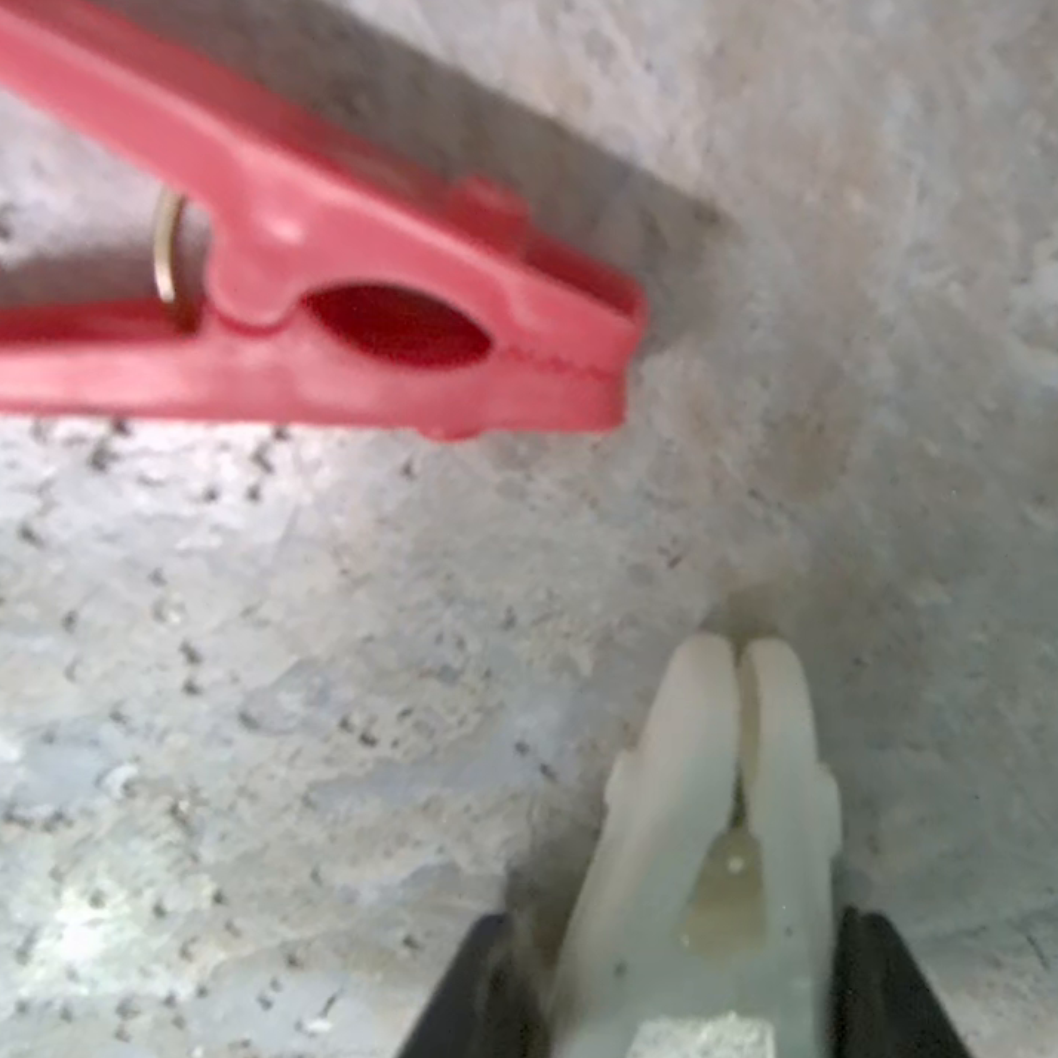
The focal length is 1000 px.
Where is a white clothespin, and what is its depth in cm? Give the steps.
Position in the image: (700, 928)
Endpoints: (567, 931), (833, 940)
Size in pixels = √((833 − 567)² + (940 − 931)²) = 266 px
Real size ≈ 2.3 cm
Distance = focal length × real size / size in pixels = 1000 × 2.3 / 266 = 8.6 cm
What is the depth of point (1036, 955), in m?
0.105
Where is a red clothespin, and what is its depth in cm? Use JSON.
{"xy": [393, 305], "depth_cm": 6.9}
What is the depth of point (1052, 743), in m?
0.096
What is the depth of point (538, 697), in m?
0.090
